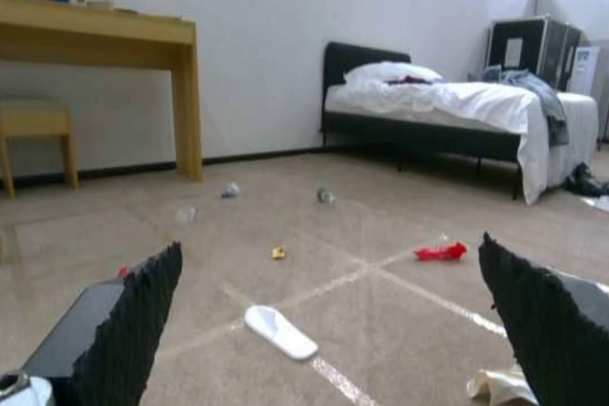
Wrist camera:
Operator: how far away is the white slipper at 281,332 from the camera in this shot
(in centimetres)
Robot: Approximately 106.2 centimetres
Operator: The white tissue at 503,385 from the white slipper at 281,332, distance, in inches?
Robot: Approximately 22.6 inches
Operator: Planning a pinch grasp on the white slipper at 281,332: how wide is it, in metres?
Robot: Approximately 0.094 metres
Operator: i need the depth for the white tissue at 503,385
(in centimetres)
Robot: Approximately 83.8 centimetres
